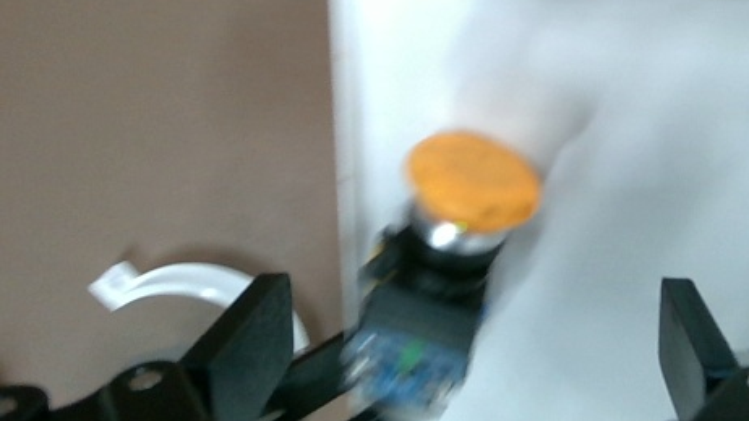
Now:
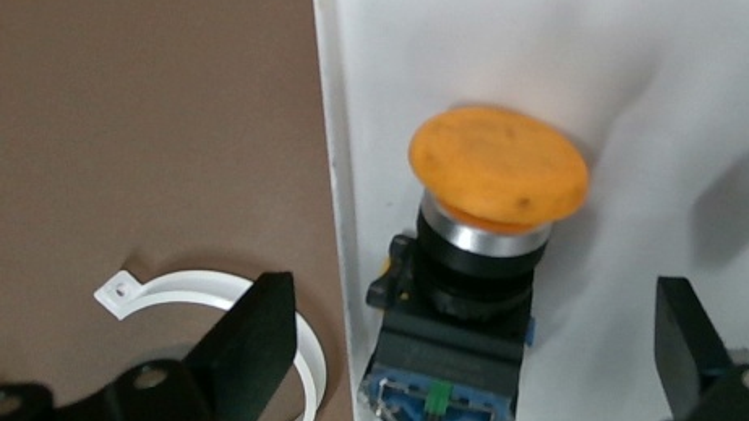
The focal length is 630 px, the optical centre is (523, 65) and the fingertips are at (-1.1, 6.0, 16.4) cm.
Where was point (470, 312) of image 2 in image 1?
[440, 292]
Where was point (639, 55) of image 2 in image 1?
[582, 104]
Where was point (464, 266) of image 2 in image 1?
[438, 258]
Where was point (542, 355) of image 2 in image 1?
[491, 325]
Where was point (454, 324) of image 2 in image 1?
[428, 300]
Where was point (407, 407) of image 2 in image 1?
[386, 359]
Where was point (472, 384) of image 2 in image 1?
[439, 345]
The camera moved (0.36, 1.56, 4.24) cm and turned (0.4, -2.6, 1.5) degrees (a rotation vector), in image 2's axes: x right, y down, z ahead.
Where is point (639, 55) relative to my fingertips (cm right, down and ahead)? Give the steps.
Match in image 1: (582, 104)
Lens distortion: small
Corrected for the turn = (582, 104) rotated by (-0.4, 2.6, -1.5) degrees = (612, 107)
Shift in y = 107 − 55 = 52 px
Pixels from centre = 107 − 65 = 42 px
Depth = (focal length × move down − pixels from centre × move ahead) / shift = (630 × 1.56 − 42 × 4.24) / 52 = (982.8 − 178.08) / 52 = 804.72 / 52 = 15.5 cm
Right of the camera = (x − centre x) × depth / focal length = (639 − 523) × 15.5 / 630 = 2.9 cm
Down from the camera = (y − centre y) × depth / focal length = (55 − 65) × 15.5 / 630 = -0.2 cm
From the fingertips = (right, down, depth) − fingertips = (2.9, -0.2, 15.5) − (-1.1, 6.0, 16.4) = (4.0, -6.2, -0.9) cm
Is that point where the fingertips would close? no
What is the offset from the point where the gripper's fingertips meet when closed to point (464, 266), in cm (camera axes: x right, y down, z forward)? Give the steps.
Match in image 1: (438, 258)
Lens distortion: small
Corrected for the turn = (438, 258) rotated by (-0.4, 2.6, -1.5) degrees = (472, 264)
Shift in x = 472 − 464 = 8 px, too small to triangulate
Estimated depth ≈ 16.3 cm
Right of the camera = (x − centre x) × depth / focal length = (464 − 523) × 16.3 / 630 = -1.5 cm
Down from the camera = (y − centre y) × depth / focal length = (266 − 65) × 16.3 / 630 = 5.2 cm
From the fingertips = (right, down, depth) − fingertips = (-1.5, 5.2, 16.3) − (-1.1, 6.0, 16.4) = (-0.4, -0.8, -0.1) cm
Is that point where the fingertips would close? yes
